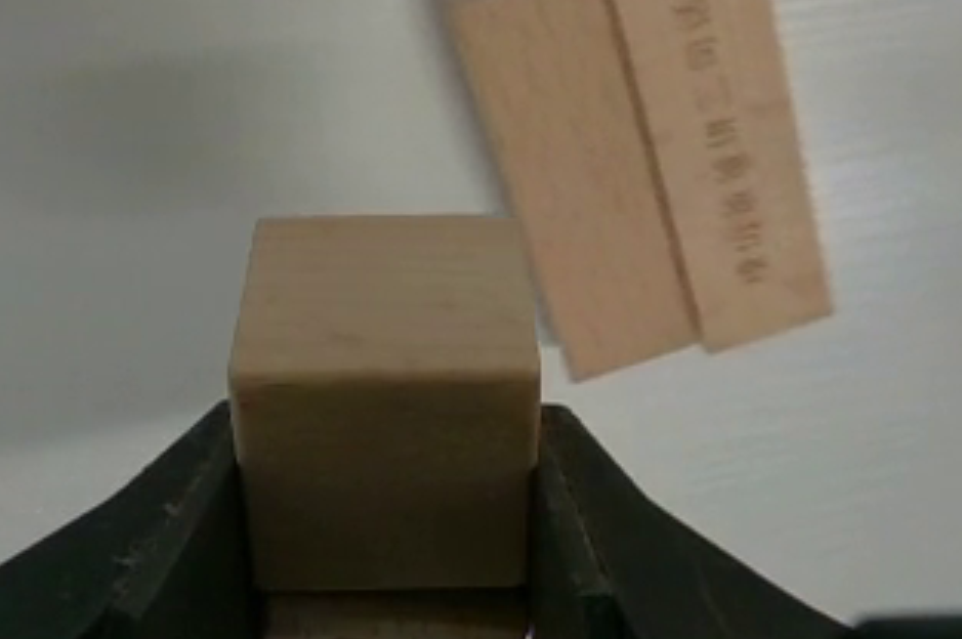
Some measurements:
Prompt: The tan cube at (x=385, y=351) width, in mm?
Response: 28

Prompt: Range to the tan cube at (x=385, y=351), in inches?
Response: 4.5

